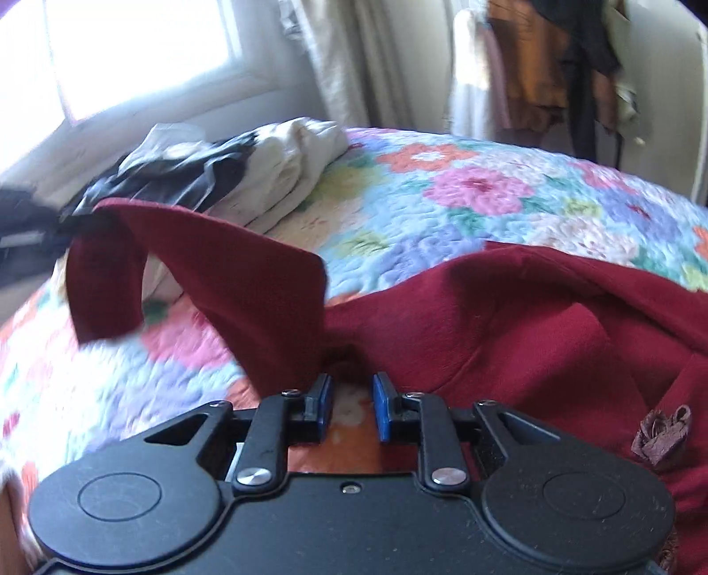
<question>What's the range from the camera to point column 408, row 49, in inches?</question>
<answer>approx. 42.1 in</answer>
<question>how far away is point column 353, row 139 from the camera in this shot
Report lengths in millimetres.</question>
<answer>approx. 714 mm</answer>
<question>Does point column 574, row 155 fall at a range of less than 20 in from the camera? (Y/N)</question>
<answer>N</answer>
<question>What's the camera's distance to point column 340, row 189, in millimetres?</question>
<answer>approx. 502 mm</answer>
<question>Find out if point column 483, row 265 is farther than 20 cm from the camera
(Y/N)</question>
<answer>Y</answer>
